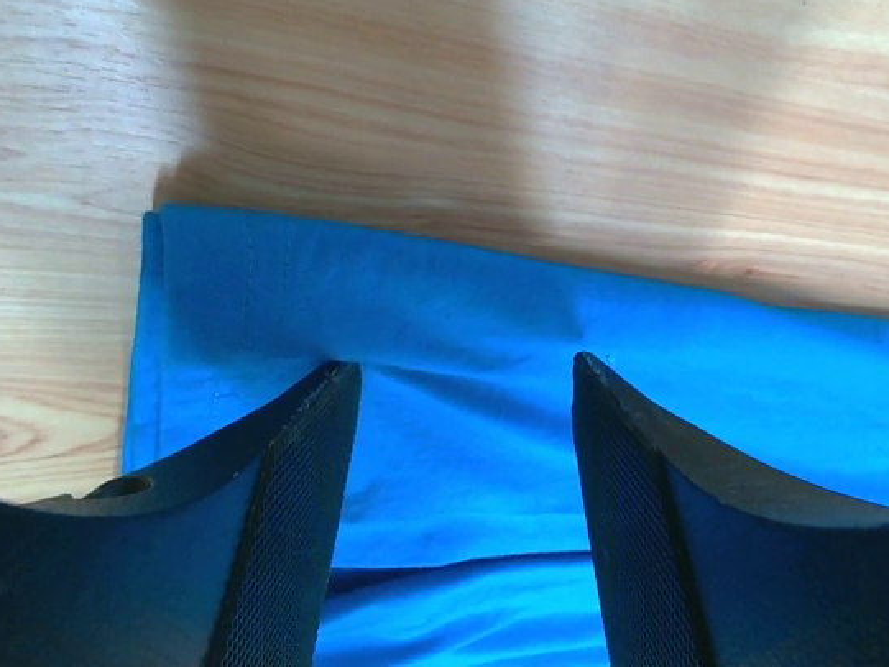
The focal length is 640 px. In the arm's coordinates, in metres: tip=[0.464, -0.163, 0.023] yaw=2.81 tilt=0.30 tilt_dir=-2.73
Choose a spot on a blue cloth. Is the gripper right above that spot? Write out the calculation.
Blue cloth: at (457, 423)
Going straight down, the gripper lands at: (460, 356)
Offset right in the picture ≈ 0.000 m
Offset up in the picture ≈ -0.027 m
Picture right, in the arm's axes = (cos(yaw), sin(yaw)) = (cos(2.81), sin(2.81)) = (-0.946, 0.326)
Picture up, in the arm's axes = (-sin(yaw), cos(yaw)) = (-0.326, -0.946)
Move = offset right × picture right + offset up × picture up = 0.000 × (-0.946, 0.326) + (-0.027) × (-0.326, -0.946) = (0.009, 0.026) m
New position = tip + move = (0.464, -0.163) + (0.009, 0.026) = (0.473, -0.137) m
Distance to move = √(0.009² + 0.026²) = 0.028 m
Lined up (within 0.02 m)? 0.028 ≥ 0.02, so no
